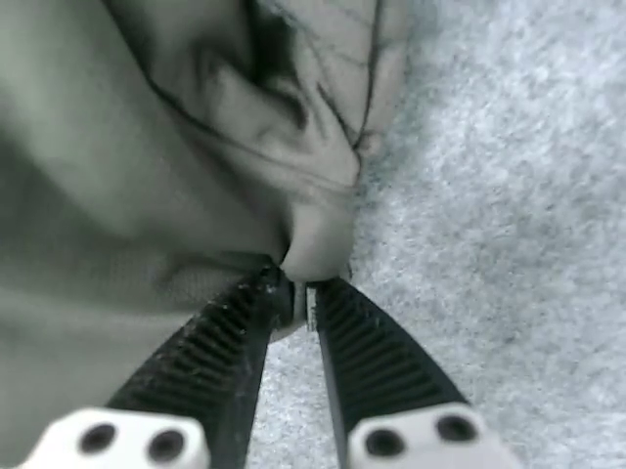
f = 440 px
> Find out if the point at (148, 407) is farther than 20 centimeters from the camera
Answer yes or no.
no
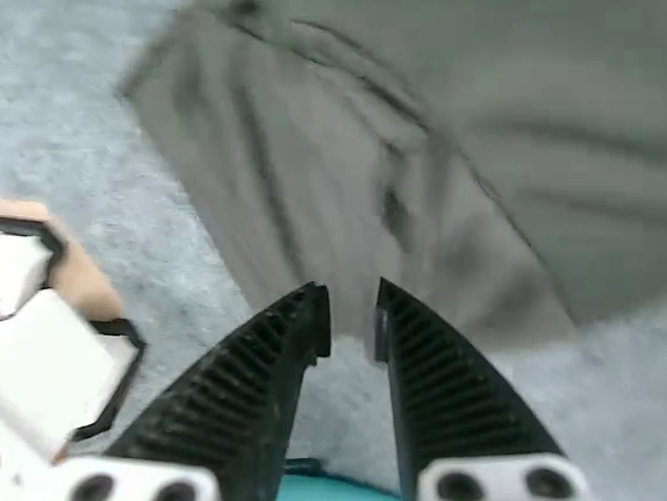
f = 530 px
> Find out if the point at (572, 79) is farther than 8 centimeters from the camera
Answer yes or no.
yes
